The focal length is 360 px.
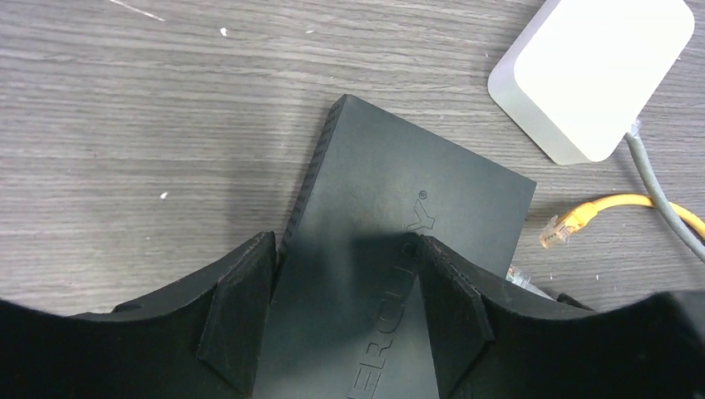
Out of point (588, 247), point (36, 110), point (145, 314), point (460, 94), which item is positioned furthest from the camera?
point (588, 247)

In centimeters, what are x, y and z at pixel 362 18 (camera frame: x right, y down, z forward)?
(0.5, -8.5, 16.6)

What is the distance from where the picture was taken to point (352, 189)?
0.468ft

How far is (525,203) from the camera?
0.167 metres

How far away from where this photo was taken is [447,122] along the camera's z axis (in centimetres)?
18.0

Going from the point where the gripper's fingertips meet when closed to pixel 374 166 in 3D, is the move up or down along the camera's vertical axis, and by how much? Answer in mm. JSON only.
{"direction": "up", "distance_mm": 32}

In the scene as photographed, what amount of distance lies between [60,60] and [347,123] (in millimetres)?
111

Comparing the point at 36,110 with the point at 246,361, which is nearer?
the point at 246,361

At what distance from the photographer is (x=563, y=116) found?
170mm

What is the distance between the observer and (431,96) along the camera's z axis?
0.177 m

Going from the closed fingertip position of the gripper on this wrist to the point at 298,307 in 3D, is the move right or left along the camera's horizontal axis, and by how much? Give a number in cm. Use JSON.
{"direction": "left", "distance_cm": 1.8}

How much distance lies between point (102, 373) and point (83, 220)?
0.112 meters

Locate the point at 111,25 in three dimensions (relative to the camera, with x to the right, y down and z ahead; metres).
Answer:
(-0.094, -0.069, 0.138)

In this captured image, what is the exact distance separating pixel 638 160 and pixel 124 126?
25.9 centimetres

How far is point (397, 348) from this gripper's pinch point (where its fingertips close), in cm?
4.9

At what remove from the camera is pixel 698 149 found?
231mm

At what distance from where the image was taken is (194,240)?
0.150 m

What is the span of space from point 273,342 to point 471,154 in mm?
114

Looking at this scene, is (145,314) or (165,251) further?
(165,251)

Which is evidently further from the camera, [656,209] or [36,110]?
[656,209]

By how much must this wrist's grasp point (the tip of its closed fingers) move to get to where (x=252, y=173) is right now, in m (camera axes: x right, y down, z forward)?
(-0.041, -0.030, 0.006)

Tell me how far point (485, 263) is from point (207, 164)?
128 mm

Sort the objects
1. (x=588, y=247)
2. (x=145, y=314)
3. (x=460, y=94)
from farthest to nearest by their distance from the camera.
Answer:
1. (x=588, y=247)
2. (x=460, y=94)
3. (x=145, y=314)

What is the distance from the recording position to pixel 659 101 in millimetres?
219

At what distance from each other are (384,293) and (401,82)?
9.8 cm

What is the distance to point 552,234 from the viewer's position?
0.556 ft

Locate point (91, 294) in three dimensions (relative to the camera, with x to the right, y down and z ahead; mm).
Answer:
(-103, 37, 140)
